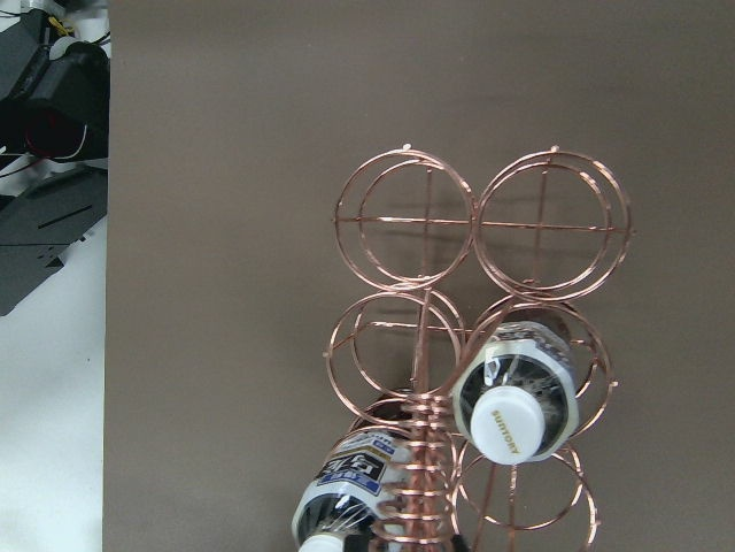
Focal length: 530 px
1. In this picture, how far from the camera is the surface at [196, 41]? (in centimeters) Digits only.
47.1
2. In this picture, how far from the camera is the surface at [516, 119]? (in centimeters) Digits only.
44.1
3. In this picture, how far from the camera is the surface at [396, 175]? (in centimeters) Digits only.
45.7
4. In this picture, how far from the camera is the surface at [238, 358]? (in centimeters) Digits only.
48.6
